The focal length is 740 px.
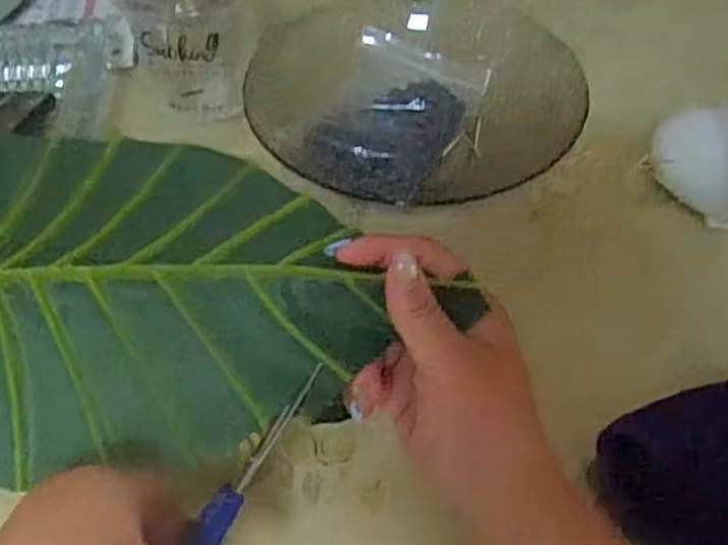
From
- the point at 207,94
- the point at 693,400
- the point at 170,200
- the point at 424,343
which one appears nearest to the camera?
the point at 424,343

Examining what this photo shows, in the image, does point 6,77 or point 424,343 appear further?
point 6,77

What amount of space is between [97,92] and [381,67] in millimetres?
200

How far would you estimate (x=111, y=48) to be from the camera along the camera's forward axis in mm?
565

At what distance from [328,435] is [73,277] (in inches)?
5.95

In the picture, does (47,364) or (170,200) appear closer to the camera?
(47,364)

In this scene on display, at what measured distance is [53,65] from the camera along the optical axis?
55.4cm

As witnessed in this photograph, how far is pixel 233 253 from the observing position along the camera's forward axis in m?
0.301

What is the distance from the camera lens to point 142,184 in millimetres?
335

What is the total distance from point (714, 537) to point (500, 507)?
4.85 inches

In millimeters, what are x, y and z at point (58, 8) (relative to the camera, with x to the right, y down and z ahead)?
(-254, -219, 612)

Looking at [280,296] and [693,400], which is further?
[693,400]

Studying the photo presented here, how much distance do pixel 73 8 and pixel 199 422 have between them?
0.469 m

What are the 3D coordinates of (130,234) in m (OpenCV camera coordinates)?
(-0.098, -0.016, 0.311)

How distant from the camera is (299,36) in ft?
1.721

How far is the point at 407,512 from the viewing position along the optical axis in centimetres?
34.7

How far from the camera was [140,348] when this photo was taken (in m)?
0.294

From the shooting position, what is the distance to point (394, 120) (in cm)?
49.0

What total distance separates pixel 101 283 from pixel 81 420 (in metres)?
0.056

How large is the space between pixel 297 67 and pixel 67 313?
0.287 m

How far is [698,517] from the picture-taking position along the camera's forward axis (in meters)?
0.340

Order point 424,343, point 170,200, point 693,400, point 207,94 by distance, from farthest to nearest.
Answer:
point 207,94
point 693,400
point 170,200
point 424,343

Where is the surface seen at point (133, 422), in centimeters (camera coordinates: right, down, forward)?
(-9.1, 6.0, 29.3)
